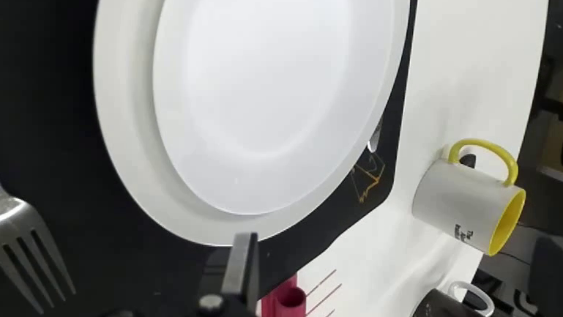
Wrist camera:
At what distance from the camera does the yellow handle located at 487,145 appear in cm?
Approx. 53.8 centimeters.
Work out whether the larger round white plate located at 125,72 or the small round white plate located at 273,50 is the more distant one.
The small round white plate.
When you look at this picture and think about how far things are from the camera, which would you say is nearer, the point at 492,148 or the point at 281,167?
The point at 281,167.
Find the depth of the point at 321,80. Report lengths in cm.
Approx. 34.8 centimeters.
Straight-line distance, the small round white plate located at 273,50 to the larger round white plate located at 125,72 in cm?
Approx. 10.5 centimeters.
Please tell me the depth of the point at 282,200 as seen from the camera. Report lengths in cm.
Approx. 34.7 centimeters.
